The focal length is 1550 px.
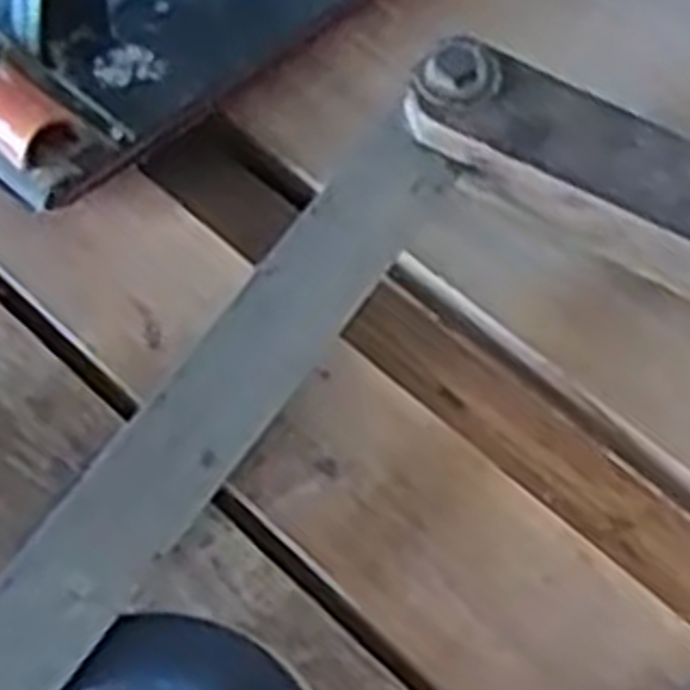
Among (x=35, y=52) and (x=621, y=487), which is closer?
(x=621, y=487)

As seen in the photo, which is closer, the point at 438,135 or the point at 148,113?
the point at 438,135

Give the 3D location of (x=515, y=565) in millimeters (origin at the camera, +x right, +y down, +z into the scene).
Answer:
(42, 55, 384)

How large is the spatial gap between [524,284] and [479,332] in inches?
0.73

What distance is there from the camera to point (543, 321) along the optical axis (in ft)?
1.42

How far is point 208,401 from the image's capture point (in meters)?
0.40

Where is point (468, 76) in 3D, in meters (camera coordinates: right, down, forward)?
(0.034, -0.075, 0.434)

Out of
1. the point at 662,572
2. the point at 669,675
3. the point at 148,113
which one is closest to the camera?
the point at 669,675

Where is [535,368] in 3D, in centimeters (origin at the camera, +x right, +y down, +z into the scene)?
(5.3, 0.7, 43.3)

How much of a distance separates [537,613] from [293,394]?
0.09m

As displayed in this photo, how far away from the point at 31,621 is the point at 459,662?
0.10 m

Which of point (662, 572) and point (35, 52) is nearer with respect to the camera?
point (662, 572)

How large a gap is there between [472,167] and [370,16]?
0.11 meters

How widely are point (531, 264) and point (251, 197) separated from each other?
0.15 metres

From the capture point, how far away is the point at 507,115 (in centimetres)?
42.9

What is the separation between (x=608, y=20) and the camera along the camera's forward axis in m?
0.53

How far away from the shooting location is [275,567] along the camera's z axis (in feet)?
1.30

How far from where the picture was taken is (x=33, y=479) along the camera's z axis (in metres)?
0.43

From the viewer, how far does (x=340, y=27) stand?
0.52 meters

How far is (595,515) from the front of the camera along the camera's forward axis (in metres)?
0.41

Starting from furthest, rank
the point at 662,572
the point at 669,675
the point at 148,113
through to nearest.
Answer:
the point at 148,113
the point at 662,572
the point at 669,675

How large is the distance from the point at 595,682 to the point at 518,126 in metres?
0.15

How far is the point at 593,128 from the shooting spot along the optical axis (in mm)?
423
